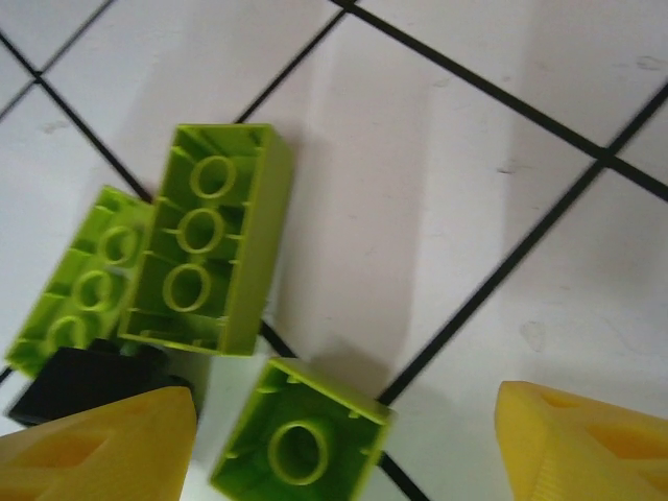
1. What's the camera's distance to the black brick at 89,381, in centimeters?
10.2 centimeters.
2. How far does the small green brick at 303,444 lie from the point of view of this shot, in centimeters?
10.7 centimeters.
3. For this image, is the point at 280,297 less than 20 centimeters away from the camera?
Yes.
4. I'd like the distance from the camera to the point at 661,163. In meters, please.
0.107 meters.
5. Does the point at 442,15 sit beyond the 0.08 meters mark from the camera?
Yes.
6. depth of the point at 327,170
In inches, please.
5.2 inches.
